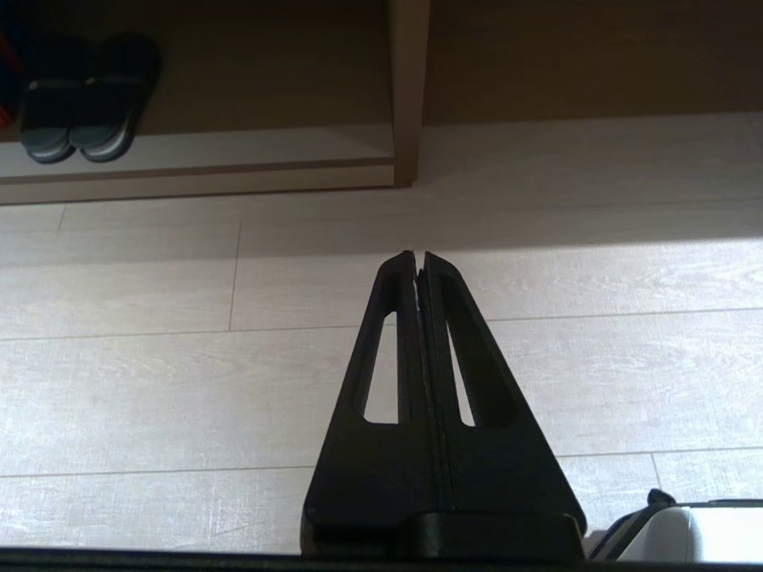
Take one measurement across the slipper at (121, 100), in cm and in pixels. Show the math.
Real span ≈ 10.2 cm
Opposite edges: (84, 86), (143, 108)
Span in pixels = √((143 - 84)² + (108 - 86)²) = 63 px
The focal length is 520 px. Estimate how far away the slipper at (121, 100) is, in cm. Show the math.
Depth = focal length × real span / span in pixels = 520 × 10.2 / 63 = 84.2 cm
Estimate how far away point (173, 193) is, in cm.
86.9
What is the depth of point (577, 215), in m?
0.843
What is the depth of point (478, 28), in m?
1.051
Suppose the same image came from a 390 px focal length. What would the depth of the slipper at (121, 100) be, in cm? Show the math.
Depth = focal length × real span / span in pixels = 390 × 10.2 / 63 = 63.1 cm
